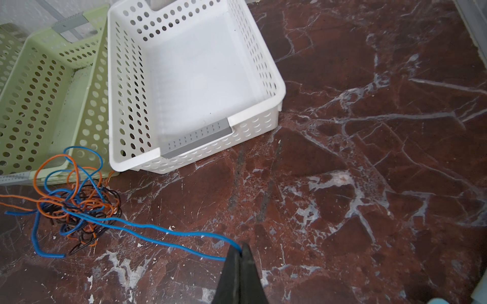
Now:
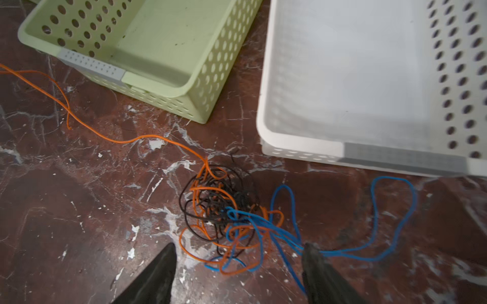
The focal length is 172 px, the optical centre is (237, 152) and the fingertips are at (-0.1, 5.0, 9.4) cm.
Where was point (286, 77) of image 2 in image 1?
[164, 111]
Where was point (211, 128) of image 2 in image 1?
[125, 176]
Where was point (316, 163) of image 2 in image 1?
[199, 161]
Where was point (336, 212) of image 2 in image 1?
[222, 188]
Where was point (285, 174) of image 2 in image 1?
[181, 180]
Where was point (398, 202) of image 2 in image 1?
[260, 158]
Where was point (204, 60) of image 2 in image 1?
[75, 139]
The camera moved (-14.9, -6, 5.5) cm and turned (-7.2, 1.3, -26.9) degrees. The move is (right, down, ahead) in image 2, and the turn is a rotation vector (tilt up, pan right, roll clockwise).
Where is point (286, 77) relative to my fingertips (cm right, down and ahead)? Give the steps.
Match in image 1: (164, 111)
Lens distortion: small
Corrected for the turn = (164, 111) rotated by (7.2, -1.3, 26.9) degrees = (189, 56)
Parallax in x = 189 − 286 = -97 px
Pixels from centre = 189 − 237 = -48 px
Depth = (focal length × move right − pixels from centre × move ahead) / parallax = (172 × (-14.9) − (-48) × 5.5) / (-97) = (-2562.8 − (-264)) / (-97) = -2298.8 / (-97) = 23.7 cm
Right of the camera ≈ 6.8 cm
Down from the camera ≈ -9.8 cm
Offset = (right, down, depth) − fingertips = (6.8, -9.8, 23.7) − (-0.1, 5.0, 9.4) = (6.9, -14.8, 14.3) cm
Is that point where the fingertips would close? no
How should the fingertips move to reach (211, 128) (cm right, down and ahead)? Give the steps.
Match in image 1: (125, 176)
Lens distortion: small
Corrected for the turn = (125, 176) rotated by (7.2, -1.3, 26.9) degrees = (125, 100)
Parallax in x = 125 − 211 = -86 px
Pixels from centre = 125 − 237 = -112 px
Depth = (focal length × move right − pixels from centre × move ahead) / parallax = (172 × (-14.9) − (-112) × 5.5) / (-86) = (-2562.8 − (-616)) / (-86) = -1946.8 / (-86) = 22.6 cm
Right of the camera ≈ -3.4 cm
Down from the camera ≈ -3.0 cm
Offset = (right, down, depth) − fingertips = (-3.4, -3.0, 22.6) − (-0.1, 5.0, 9.4) = (-3.3, -8.0, 13.2) cm
Is that point where the fingertips would close? no
